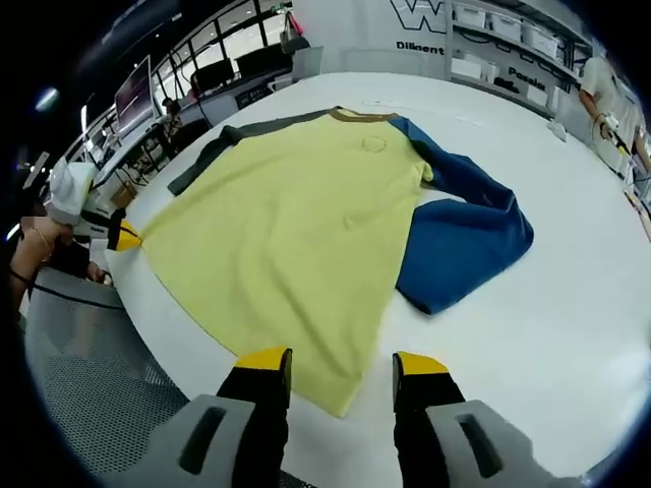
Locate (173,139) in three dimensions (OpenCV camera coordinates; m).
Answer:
(-1.960, -1.377, 1.706)

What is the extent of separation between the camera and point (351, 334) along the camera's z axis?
13.5cm

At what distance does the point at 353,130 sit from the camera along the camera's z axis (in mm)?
299

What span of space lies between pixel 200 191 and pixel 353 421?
0.34 metres

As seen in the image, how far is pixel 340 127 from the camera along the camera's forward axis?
0.31 metres

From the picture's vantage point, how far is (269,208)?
0.21m

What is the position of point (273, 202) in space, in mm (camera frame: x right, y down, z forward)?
(-70, -57, 219)

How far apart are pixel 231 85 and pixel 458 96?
225.5 cm

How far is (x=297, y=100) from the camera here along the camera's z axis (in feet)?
1.62

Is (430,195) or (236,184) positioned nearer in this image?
(430,195)

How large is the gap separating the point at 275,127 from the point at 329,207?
0.932 feet

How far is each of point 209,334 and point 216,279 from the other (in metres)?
0.05

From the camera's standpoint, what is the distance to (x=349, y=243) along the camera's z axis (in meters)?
0.18

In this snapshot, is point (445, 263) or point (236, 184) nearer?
point (445, 263)

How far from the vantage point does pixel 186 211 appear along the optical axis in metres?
0.25

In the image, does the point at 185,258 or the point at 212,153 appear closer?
the point at 185,258

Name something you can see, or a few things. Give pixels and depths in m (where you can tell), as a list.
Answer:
- shirt [295, 224]: 0.197 m
- blue sleeve [458, 244]: 0.163 m
- person [610, 92]

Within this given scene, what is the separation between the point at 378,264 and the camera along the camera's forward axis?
0.533 feet
